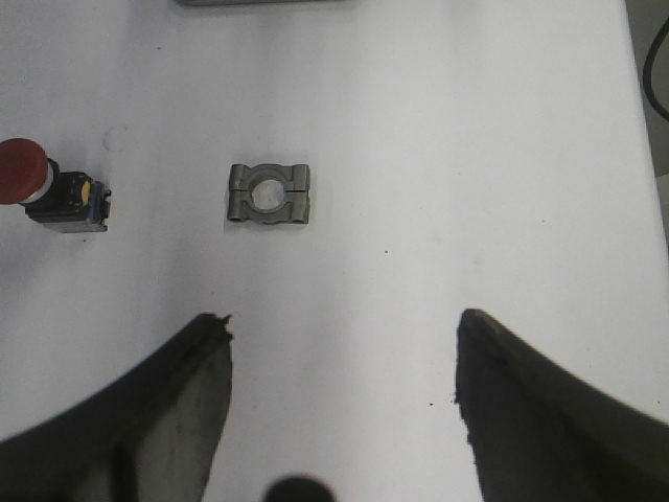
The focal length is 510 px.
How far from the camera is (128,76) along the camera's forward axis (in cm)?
38.0

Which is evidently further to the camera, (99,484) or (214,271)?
(214,271)

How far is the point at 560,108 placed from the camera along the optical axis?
1.109 ft

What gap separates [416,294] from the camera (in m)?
0.313

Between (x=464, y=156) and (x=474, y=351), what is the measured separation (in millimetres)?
248

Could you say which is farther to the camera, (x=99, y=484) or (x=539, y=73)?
(x=539, y=73)

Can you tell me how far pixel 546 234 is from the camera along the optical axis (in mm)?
315

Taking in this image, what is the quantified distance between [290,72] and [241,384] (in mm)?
214

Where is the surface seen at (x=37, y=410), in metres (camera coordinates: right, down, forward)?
(-0.183, 0.112, 0.317)

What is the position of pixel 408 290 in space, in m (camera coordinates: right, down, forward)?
(0.045, 0.038, 0.315)

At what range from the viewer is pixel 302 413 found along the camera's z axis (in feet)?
0.987

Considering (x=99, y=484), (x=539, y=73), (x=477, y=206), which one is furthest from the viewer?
(x=539, y=73)

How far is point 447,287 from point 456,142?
0.317 ft

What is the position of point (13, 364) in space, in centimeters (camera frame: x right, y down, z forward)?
(-20.4, 8.6, 32.7)

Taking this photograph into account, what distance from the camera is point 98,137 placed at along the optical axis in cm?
36.8

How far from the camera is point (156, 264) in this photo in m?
0.336

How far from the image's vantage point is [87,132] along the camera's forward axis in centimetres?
37.0

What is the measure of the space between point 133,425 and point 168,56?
0.357 meters

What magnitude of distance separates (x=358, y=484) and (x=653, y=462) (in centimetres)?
25.4

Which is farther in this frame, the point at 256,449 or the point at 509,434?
the point at 256,449

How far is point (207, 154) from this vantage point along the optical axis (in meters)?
0.355

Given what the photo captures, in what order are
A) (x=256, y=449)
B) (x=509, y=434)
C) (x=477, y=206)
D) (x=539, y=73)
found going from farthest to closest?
(x=539, y=73)
(x=477, y=206)
(x=256, y=449)
(x=509, y=434)

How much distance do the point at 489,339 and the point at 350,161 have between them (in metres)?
0.251
